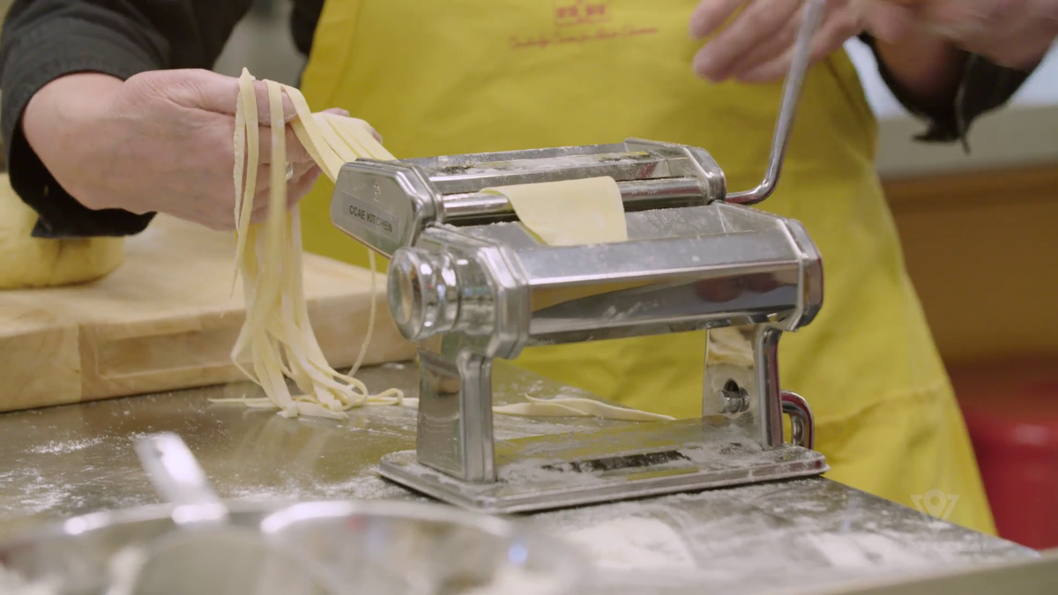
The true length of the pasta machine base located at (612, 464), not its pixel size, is 20.0 cm.
